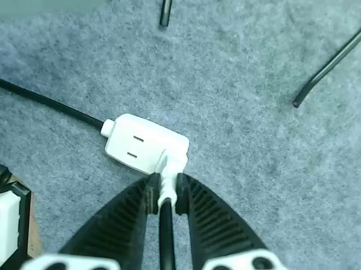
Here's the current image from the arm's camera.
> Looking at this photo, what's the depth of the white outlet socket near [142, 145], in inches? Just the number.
6.3
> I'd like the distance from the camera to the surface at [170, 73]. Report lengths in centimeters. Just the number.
16.5
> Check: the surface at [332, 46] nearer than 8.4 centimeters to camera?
no
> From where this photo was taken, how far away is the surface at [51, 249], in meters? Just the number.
0.202
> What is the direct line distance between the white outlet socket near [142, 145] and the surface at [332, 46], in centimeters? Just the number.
13.5
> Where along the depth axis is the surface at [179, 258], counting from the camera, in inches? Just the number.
8.0
